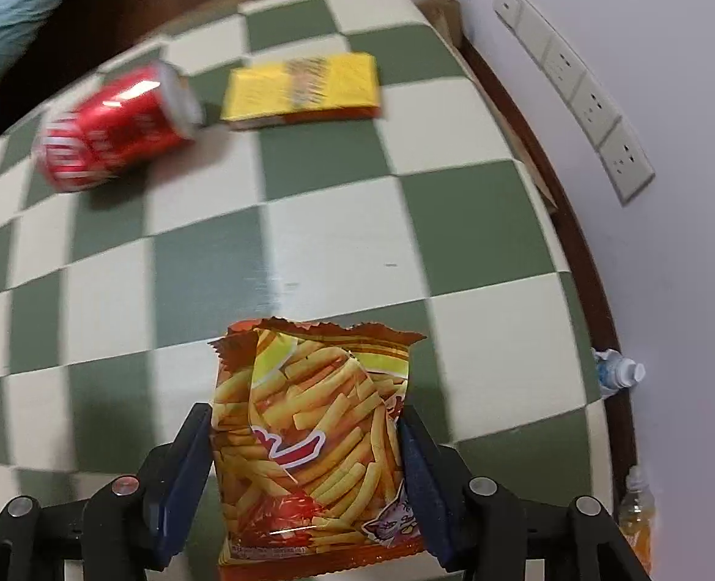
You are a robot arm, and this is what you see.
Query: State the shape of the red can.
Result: The red can is cylindrical.
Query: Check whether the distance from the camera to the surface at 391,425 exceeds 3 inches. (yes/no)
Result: yes
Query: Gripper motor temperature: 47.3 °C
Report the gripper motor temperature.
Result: 47.3 °C
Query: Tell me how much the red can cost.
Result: I can't tell the can's price from the photo.
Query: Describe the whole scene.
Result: A gripper holds a snack packet picturing fries over a green and white checkered surface. A red can lying on its side and a yellow box are farther back on the surface. To the right are a pale wall with a row of sockets or switches and a couple of bottles beside the surface's edge.
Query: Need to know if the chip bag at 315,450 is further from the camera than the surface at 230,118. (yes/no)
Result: no
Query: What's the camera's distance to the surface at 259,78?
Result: 9.4 inches
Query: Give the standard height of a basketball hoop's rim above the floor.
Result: 10 feet (about 3.05 m)
